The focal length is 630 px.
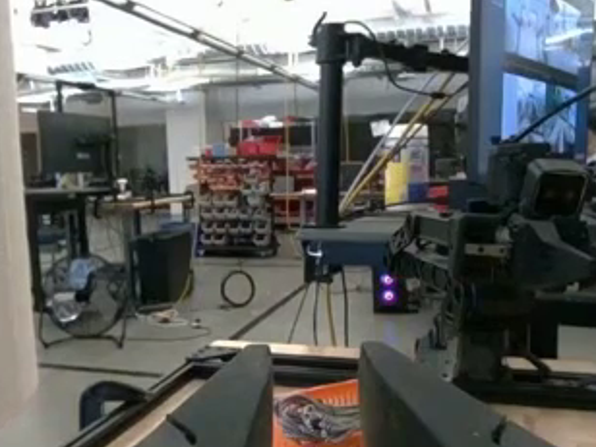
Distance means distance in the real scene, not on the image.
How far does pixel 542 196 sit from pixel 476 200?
0.065 meters

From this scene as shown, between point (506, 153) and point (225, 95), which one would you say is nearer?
point (506, 153)

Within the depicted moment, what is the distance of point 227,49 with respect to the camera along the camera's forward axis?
4.503 meters

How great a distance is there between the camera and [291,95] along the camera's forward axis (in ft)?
15.235

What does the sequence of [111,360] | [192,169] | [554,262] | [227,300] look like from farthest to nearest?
[192,169]
[227,300]
[111,360]
[554,262]

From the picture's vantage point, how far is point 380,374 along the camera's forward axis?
9.1 cm

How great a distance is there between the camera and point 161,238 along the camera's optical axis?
3.485 m

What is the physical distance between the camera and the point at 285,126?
4.439 metres

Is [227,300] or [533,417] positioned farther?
[227,300]

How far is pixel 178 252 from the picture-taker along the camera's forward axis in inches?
142.39

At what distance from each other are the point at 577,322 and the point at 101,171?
356.6 centimetres

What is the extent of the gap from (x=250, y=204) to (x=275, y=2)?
1.420 metres

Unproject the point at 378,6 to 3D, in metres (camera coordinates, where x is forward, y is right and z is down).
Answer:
(4.443, 0.544, -1.489)

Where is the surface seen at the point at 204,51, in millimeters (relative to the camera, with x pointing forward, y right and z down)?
(4570, -687, -1242)

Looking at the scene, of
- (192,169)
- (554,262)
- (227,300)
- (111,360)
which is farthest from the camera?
(192,169)

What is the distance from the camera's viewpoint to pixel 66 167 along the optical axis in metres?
3.695

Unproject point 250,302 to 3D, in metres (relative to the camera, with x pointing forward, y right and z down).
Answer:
(3.449, -0.267, 0.441)

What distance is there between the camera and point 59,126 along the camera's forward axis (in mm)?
3670

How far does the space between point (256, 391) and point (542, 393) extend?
54.1cm

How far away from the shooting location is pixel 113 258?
12.473 feet

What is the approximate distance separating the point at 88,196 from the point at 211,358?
10.417 ft

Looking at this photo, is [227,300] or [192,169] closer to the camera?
[227,300]

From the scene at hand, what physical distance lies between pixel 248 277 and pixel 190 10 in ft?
6.694
